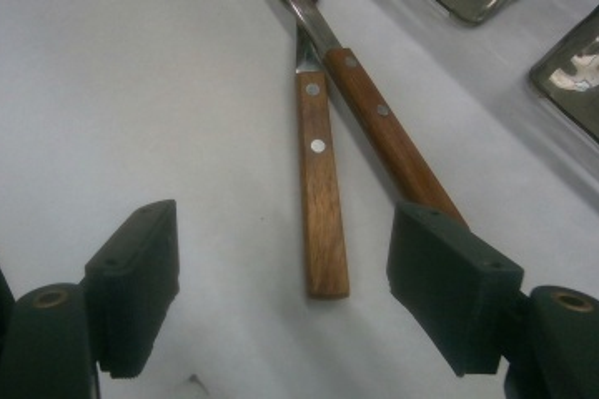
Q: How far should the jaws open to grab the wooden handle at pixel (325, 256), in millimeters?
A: Something like 14 mm.
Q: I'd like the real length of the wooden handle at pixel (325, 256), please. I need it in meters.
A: Probably 0.097 m.
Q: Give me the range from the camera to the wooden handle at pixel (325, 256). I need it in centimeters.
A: I'd say 13.8 cm.
